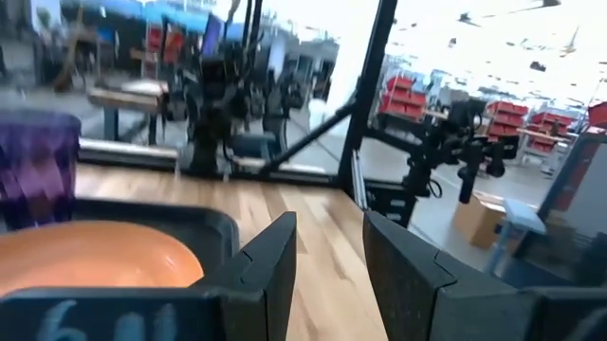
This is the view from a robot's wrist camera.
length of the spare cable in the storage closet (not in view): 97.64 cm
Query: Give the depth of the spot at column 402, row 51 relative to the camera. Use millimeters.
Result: 4829
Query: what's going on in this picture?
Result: a gripper with two dark fingers is over a wooden tabletop with an orange dish and a purple container on the left, and there are black robot arms and a bright, cluttered workshop in the background.
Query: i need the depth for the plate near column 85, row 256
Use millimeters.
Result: 371
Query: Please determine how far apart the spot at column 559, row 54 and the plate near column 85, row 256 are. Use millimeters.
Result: 5324
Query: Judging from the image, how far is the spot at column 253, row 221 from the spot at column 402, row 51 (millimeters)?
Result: 4984
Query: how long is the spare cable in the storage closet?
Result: 97.64 cm
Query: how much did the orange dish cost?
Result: can't tell from the photo
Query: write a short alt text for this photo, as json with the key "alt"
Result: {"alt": "view past black gripper fingers over a wooden table, with robot arms and red bins in a blurry workshop behind"}
